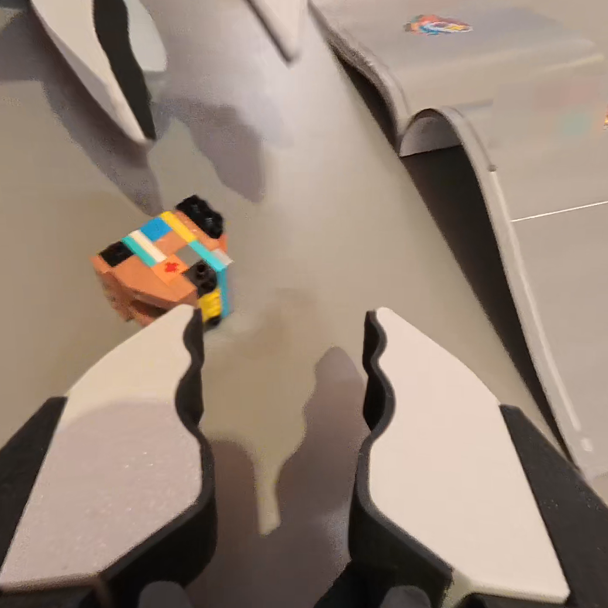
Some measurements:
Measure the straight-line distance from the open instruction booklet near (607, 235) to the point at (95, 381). Around 201 mm.
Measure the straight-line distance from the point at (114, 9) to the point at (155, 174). Around 74 mm.
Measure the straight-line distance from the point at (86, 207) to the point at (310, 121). Around 120 mm.
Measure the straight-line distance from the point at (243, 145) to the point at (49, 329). Around 127 mm.
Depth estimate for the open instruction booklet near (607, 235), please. Depth: 200 mm.
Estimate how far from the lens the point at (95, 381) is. About 94 mm from the camera.
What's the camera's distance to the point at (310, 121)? Close to 253 mm.
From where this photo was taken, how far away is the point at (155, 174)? It's about 224 mm away.
